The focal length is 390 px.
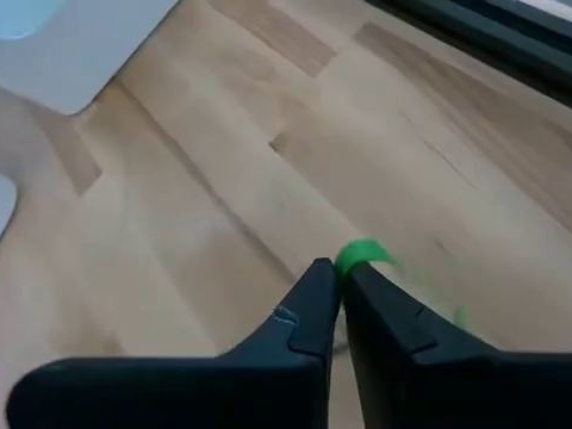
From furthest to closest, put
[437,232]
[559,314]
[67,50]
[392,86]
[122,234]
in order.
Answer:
[67,50], [122,234], [392,86], [437,232], [559,314]

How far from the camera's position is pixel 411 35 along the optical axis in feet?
0.65

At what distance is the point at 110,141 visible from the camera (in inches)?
10.69

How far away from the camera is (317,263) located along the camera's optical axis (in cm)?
10.1

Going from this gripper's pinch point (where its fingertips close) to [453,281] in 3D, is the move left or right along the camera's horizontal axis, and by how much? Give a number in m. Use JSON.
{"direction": "right", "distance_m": 0.051}

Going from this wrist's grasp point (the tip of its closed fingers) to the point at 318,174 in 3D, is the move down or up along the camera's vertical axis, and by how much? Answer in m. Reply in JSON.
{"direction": "up", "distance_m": 0.038}

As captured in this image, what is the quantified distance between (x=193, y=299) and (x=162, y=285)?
2.3cm

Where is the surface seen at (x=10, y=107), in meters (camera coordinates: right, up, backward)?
(-0.236, 0.092, -0.344)

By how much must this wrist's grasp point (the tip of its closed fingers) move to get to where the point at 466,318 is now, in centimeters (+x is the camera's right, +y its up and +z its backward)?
(5.3, -2.2, -3.7)

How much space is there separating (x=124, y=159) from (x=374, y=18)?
0.18 m

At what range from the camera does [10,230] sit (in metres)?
0.29

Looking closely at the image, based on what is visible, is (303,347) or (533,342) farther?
(533,342)

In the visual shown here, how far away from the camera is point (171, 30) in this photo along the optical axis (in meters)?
0.28

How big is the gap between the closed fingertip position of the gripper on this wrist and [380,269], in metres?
0.06

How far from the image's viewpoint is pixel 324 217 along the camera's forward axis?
18.5 centimetres

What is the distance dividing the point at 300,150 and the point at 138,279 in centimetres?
11.5

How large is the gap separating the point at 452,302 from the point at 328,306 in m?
0.10

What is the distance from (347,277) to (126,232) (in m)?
0.18

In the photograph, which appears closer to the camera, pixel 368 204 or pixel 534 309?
pixel 534 309

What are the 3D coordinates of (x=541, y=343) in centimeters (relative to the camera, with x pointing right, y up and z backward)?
(9.2, -4.6, -13.3)

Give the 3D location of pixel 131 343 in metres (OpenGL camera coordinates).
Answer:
(-0.081, -0.068, -0.208)

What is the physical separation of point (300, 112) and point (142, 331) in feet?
0.47

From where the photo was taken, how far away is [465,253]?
153mm

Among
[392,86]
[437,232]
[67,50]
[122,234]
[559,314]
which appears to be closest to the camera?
[559,314]

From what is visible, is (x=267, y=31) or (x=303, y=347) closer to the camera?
(x=303, y=347)

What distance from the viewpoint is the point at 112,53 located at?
27.9 cm

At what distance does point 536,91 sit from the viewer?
16.1cm
